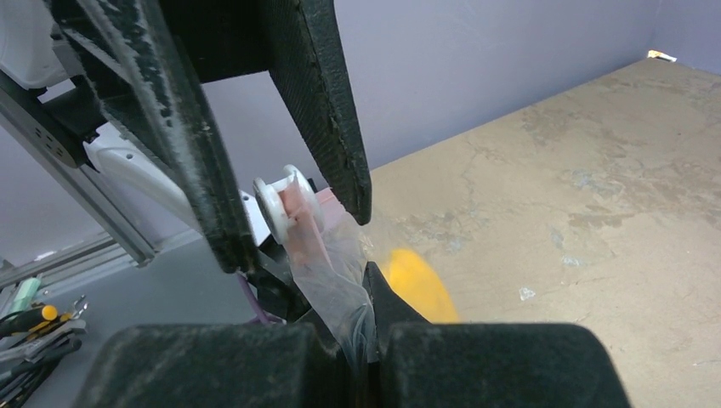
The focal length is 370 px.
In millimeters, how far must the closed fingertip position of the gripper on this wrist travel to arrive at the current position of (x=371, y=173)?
509

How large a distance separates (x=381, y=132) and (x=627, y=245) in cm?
40.4

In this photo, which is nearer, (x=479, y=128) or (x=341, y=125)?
(x=341, y=125)

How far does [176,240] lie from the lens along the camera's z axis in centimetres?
62.8

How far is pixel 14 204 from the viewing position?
2.026ft

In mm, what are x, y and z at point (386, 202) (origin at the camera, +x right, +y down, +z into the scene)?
(30, -9, 582)

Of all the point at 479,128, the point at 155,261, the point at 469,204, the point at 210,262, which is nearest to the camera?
the point at 469,204

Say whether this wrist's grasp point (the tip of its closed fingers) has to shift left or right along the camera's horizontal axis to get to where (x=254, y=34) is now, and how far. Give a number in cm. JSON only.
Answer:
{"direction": "left", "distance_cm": 3.5}

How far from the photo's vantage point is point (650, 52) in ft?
2.42

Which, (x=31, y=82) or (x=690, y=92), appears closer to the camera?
(x=31, y=82)

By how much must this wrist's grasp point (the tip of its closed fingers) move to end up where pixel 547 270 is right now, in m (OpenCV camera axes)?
(0.208, 0.045, 0.272)

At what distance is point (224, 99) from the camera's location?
0.55m

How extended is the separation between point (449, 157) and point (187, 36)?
21.68 inches

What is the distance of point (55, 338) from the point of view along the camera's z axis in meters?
0.49

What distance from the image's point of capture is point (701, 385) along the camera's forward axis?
305 mm

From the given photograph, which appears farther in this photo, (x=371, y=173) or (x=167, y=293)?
(x=371, y=173)

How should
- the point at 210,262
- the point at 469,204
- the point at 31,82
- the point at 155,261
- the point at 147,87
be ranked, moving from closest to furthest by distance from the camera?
the point at 147,87
the point at 31,82
the point at 469,204
the point at 210,262
the point at 155,261

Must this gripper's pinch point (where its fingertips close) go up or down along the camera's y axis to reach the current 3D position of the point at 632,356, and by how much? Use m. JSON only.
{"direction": "down", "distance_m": 0.109}

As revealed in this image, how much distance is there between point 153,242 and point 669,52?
1.02m

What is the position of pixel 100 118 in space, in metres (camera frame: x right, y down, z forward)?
(-0.259, -0.088, 0.355)

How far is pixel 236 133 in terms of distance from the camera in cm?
58.8

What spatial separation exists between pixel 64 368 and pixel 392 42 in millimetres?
654

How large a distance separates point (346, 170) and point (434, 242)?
43.4cm

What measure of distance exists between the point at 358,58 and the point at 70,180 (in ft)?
1.48

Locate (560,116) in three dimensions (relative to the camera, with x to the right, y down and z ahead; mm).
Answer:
(336, -161, 636)

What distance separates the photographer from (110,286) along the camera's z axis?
0.59 metres

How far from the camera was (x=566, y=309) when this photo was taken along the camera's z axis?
0.38 metres
